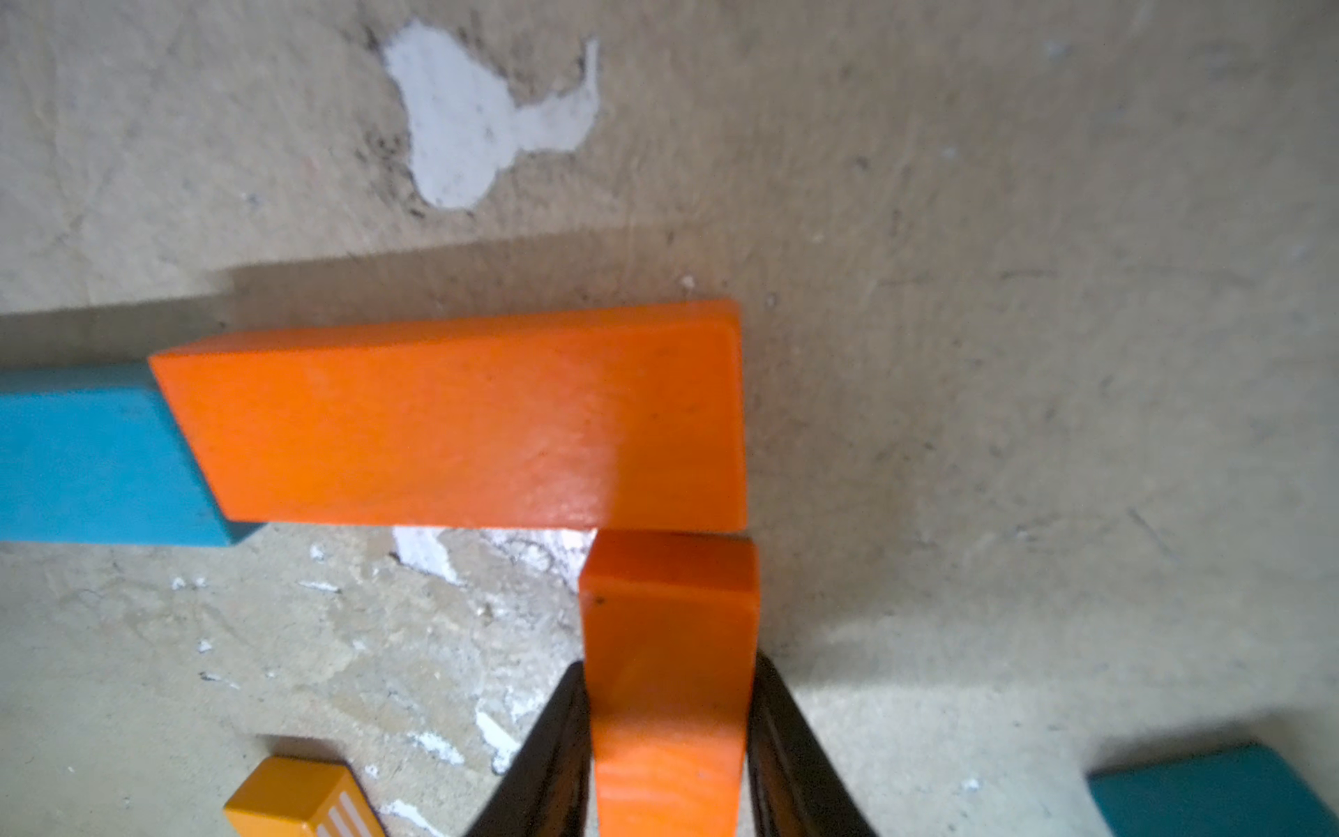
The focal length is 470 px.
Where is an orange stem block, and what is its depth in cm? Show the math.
Pixel: (671, 615)
Endpoints: (585, 684), (752, 684)
Span in pixels = 752 - 585 = 167 px
Physical span ≈ 2.9 cm
Distance from the camera = focal length · physical span / span in pixels = 470 · 2.9 / 167 = 8.2 cm
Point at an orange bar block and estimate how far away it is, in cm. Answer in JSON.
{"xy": [465, 413], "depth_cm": 6.5}
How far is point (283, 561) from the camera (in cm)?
10.5
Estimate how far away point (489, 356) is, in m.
0.061
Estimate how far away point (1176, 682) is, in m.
0.081
